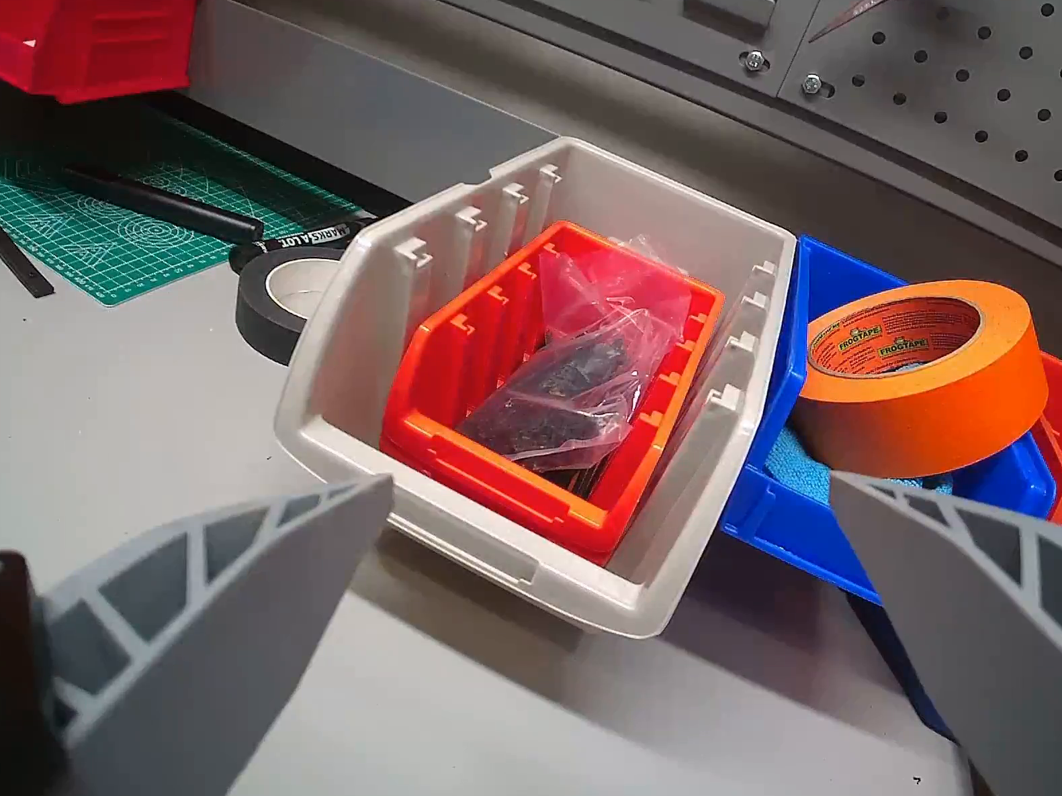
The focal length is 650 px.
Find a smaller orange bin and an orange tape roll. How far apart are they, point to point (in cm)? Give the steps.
Smaller orange bin: at (459, 356), depth ≈ 25.7 cm
Orange tape roll: at (925, 374), depth ≈ 24.1 cm
Difference in the image plane ≈ 17.9 cm
Depth difference = 25.7 - 24.1 = 1.6 cm
Distance = √(difference in the image plane² + depth difference²) = √(17.9² + 1.6²) = 18.0 cm
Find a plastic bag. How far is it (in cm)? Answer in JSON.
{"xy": [614, 309], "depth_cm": 34.5}
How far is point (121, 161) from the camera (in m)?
0.49
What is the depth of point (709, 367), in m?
0.31
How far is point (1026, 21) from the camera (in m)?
0.32
